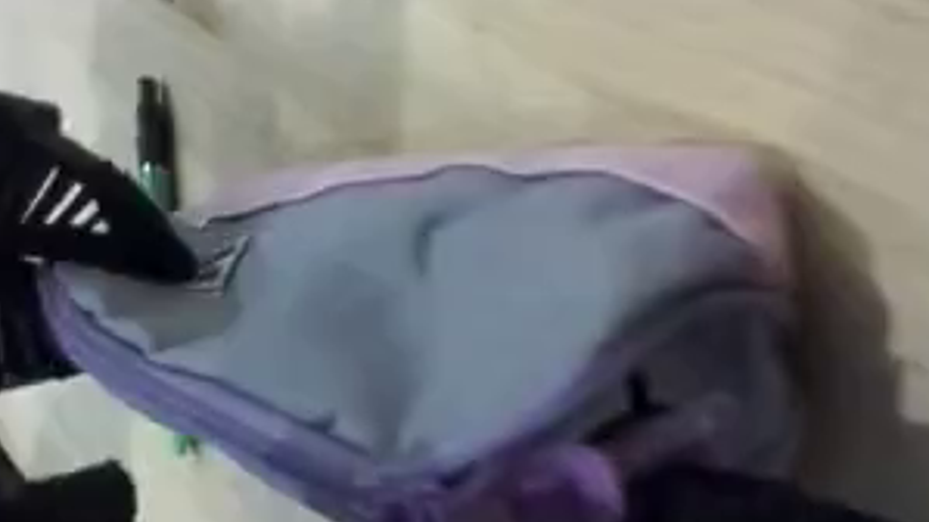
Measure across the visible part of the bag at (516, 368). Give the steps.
Real size ≈ 15.3 cm
Edges: (113, 391), (780, 353)
Apparent size = √((780 − 113)² + (391 − 353)²) = 668 px
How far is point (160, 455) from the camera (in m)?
0.484
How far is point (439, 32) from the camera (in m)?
0.307
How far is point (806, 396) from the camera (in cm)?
24.0
